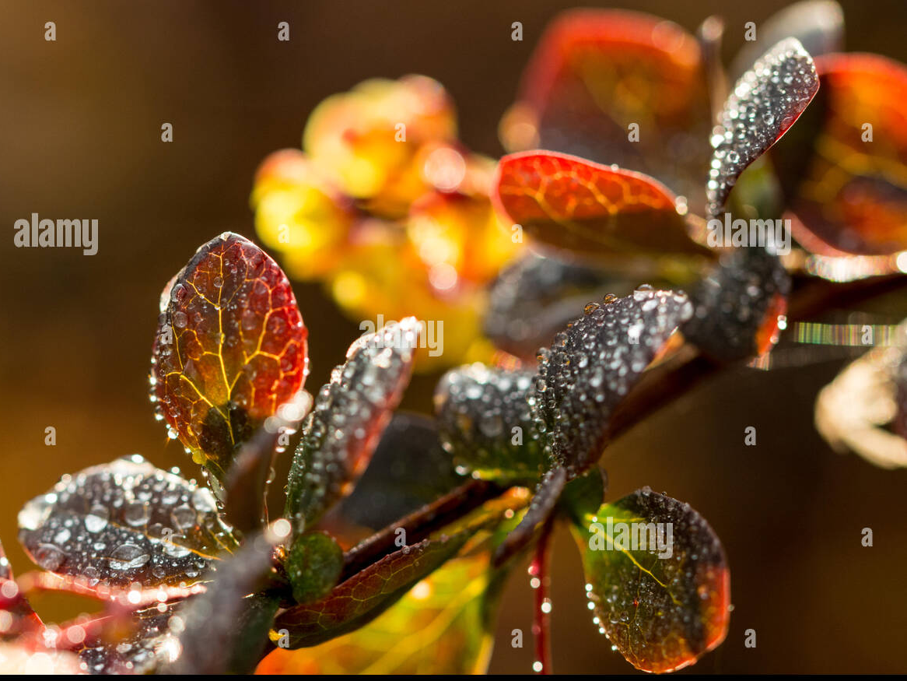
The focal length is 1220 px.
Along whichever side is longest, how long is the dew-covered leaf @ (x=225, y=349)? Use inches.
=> 0.6 inches
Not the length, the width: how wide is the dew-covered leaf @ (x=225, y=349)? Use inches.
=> 0.4 inches
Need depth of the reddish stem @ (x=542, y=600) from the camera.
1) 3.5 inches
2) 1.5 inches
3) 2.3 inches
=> 1
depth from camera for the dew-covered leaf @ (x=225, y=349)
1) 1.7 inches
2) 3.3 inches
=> 2
